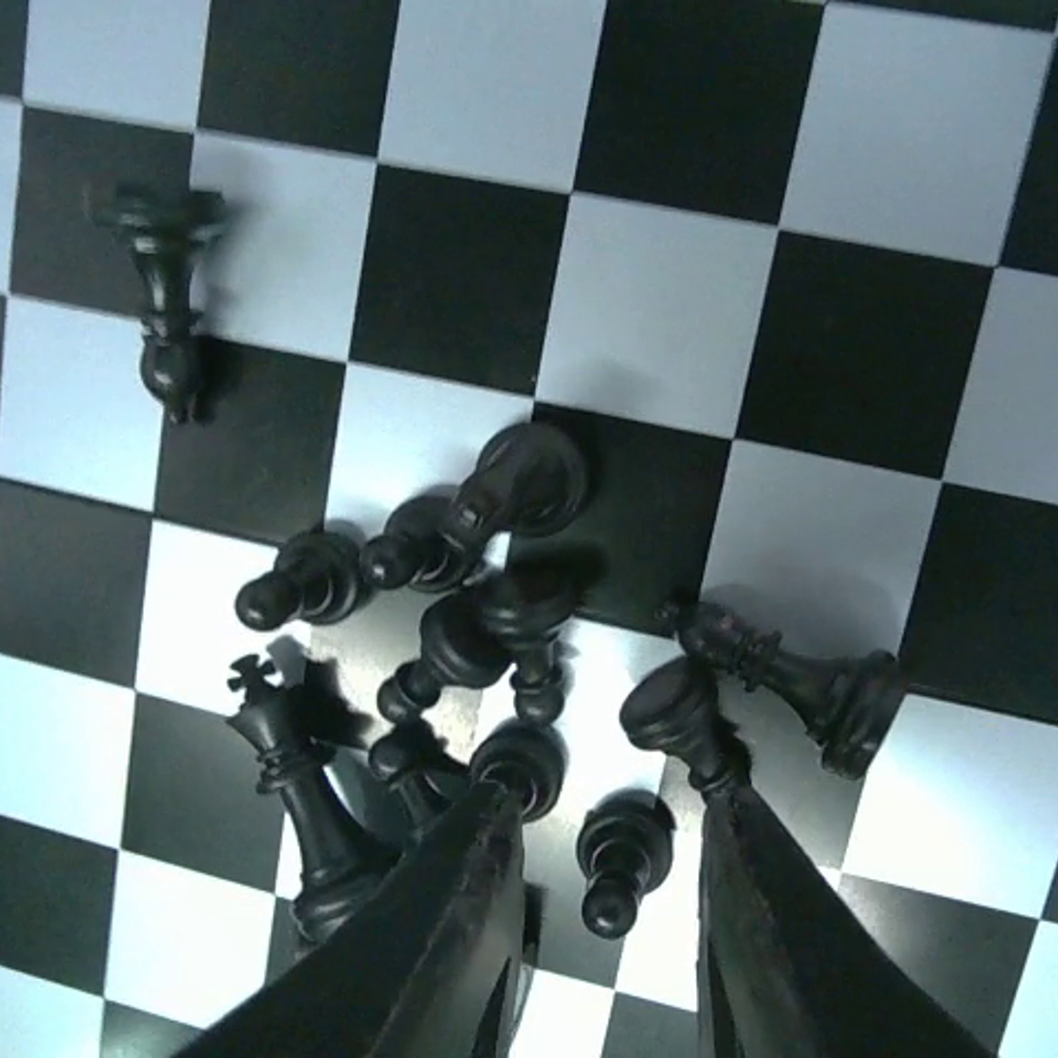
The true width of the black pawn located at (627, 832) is 1.5 centimetres.
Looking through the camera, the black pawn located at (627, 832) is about 13.6 centimetres away.
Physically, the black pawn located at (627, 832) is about 2.3 centimetres in length.
